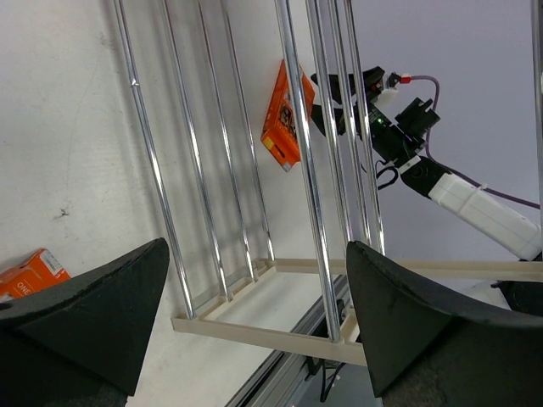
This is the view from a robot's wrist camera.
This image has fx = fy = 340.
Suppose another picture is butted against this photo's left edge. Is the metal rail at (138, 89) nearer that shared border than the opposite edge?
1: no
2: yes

2

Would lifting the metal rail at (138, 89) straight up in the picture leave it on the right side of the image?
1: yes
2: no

2

